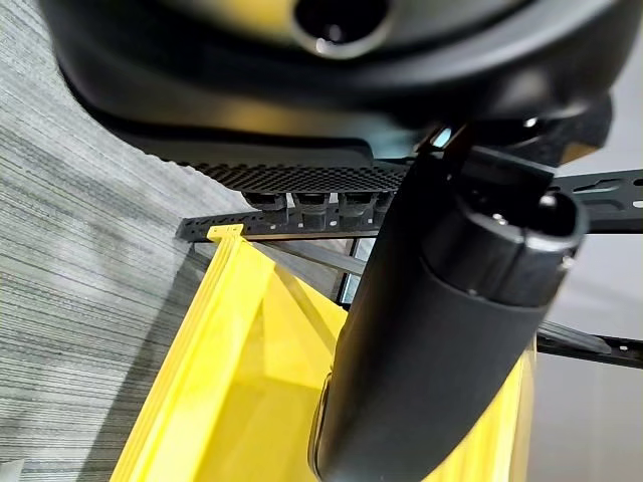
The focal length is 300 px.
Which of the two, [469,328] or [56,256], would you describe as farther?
[56,256]

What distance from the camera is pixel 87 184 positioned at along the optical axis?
0.490 m

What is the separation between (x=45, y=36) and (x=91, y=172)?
20.3 cm

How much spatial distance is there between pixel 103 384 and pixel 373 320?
2.067ft

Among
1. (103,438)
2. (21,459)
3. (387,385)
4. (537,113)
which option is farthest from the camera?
(103,438)

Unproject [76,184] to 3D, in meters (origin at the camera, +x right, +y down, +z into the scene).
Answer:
(-0.415, -0.109, 0.477)

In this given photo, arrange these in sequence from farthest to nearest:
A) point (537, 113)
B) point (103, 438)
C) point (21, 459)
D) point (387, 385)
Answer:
point (103, 438) → point (21, 459) → point (387, 385) → point (537, 113)

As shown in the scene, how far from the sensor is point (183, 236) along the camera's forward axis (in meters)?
0.607

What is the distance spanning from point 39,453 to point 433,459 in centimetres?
64.1

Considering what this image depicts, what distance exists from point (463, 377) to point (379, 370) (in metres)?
0.020

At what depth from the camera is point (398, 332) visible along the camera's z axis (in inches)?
2.84

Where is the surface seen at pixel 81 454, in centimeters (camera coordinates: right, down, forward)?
(-41.8, 32.8, 48.3)

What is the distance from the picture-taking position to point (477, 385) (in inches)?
2.85

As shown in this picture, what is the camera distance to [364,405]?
8.3cm

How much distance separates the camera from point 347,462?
0.096 meters

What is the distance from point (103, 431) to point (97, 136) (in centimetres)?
49.7

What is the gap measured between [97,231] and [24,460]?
35.4 centimetres

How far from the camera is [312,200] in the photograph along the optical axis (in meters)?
0.138

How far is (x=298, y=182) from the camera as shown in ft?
0.313

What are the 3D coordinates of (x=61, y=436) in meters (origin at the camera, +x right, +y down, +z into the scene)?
(-0.433, 0.287, 0.463)

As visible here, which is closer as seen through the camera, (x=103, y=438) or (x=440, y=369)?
(x=440, y=369)

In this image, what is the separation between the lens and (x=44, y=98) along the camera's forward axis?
0.440m

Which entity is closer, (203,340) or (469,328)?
(469,328)
